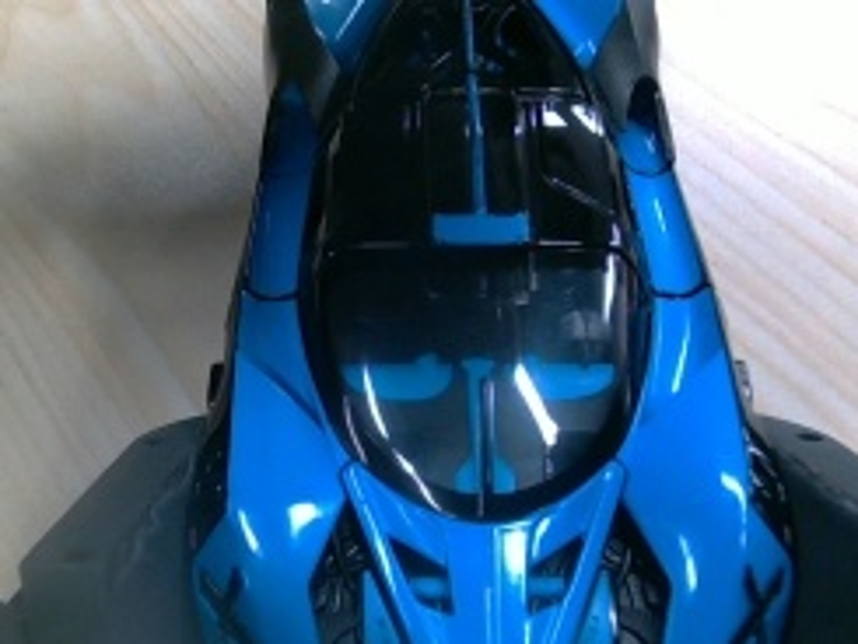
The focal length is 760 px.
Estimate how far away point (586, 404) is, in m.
0.09
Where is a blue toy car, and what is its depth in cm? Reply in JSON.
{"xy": [492, 568], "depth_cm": 8.0}
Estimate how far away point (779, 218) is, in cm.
13.9
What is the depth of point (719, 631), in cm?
7.8
